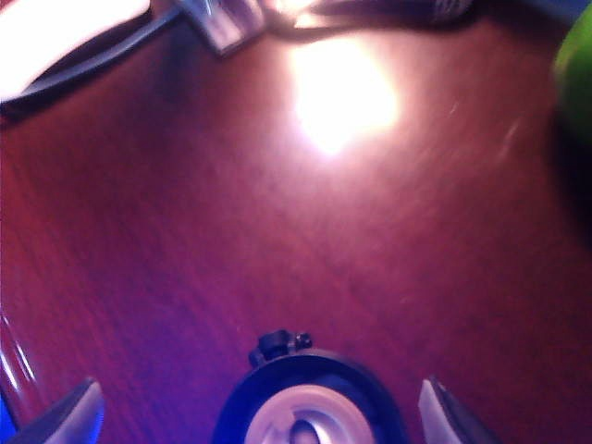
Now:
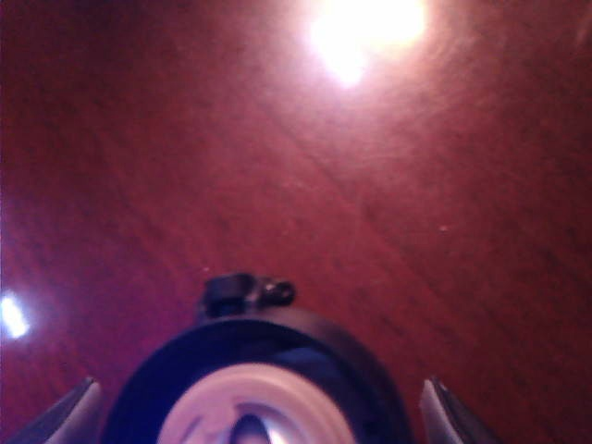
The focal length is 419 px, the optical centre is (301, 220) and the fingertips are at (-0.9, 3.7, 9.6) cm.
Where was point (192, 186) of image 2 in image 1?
[228, 268]
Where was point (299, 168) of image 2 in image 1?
[303, 256]
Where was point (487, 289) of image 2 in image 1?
[434, 342]
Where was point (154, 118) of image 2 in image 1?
[200, 220]
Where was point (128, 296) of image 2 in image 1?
[181, 349]
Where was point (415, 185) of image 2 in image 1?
[384, 270]
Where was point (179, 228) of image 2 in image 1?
[218, 299]
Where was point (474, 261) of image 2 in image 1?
[425, 323]
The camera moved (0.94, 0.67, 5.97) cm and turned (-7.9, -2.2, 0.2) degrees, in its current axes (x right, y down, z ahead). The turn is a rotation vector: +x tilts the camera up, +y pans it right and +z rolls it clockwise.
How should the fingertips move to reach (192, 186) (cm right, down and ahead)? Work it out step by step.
In image 1: (228, 268)
Lens distortion: small
Corrected for the turn = (228, 268) rotated by (7.9, 2.2, -0.2) degrees = (245, 210)
Parallax in x = 245 - 192 = 53 px
Pixels from centre = 245 - 301 = -56 px
Depth = (focal length * move right - pixels from centre * move ahead) / parallax = (419 * 0.94 - (-56) * 5.97) / 53 = (393.86 - (-334.32)) / 53 = 728.18 / 53 = 13.7 cm
Right of the camera = (x - centre x) * depth / focal length = (192 - 301) * 13.7 / 419 = -3.6 cm
Down from the camera = (y - centre y) * depth / focal length = (186 - 220) * 13.7 / 419 = -1.1 cm
From the fingertips = (right, down, depth) - fingertips = (-3.6, -1.1, 13.7) - (-0.9, 3.7, 9.6) = (-2.7, -4.8, 4.1) cm
Would closing now pinch that exact spot? no
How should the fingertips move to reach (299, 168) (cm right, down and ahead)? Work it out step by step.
In image 1: (303, 256)
Lens distortion: small
Corrected for the turn = (303, 256) rotated by (7.9, 2.2, -0.2) degrees = (319, 198)
Parallax in y = 198 - 168 = 30 px
Pixels from centre = 198 - 220 = -22 px
Depth = (focal length * move down - pixels from centre * move ahead) / parallax = (419 * 0.67 - (-22) * 5.97) / 30 = (280.73 - (-131.34)) / 30 = 412.07 / 30 = 13.7 cm
Right of the camera = (x - centre x) * depth / focal length = (299 - 301) * 13.7 / 419 = -0.1 cm
Down from the camera = (y - centre y) * depth / focal length = (168 - 220) * 13.7 / 419 = -1.7 cm
From the fingertips = (right, down, depth) - fingertips = (-0.1, -1.7, 13.7) - (-0.9, 3.7, 9.6) = (0.8, -5.4, 4.1) cm
Would closing now pinch that exact spot? no
